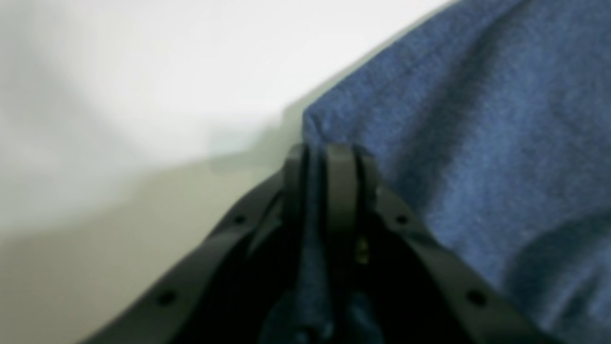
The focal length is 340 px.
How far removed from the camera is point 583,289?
11.3 cm

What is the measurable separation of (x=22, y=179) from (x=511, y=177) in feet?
0.527

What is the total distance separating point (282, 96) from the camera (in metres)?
0.118

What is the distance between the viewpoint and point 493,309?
5.7 centimetres

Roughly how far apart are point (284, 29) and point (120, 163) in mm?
70

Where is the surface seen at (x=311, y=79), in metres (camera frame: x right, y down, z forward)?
(0.002, -0.032, 0.119)

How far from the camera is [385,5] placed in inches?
4.83

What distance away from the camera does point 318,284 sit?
88 mm

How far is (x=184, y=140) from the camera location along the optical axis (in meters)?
0.113

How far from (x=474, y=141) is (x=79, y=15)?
137 mm

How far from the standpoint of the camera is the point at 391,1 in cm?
12.3

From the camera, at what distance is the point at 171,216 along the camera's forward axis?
0.360 ft

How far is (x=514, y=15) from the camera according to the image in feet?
0.395

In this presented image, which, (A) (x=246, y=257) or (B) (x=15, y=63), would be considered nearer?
(A) (x=246, y=257)

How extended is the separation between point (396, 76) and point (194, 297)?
0.094 meters

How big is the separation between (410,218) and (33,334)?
0.387 ft

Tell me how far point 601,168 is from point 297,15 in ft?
0.406

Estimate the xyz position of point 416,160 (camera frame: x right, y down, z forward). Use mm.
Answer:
(39, -4, 115)

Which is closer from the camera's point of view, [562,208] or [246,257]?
[246,257]

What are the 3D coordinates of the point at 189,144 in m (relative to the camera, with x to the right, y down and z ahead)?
(-0.038, -0.009, 0.113)
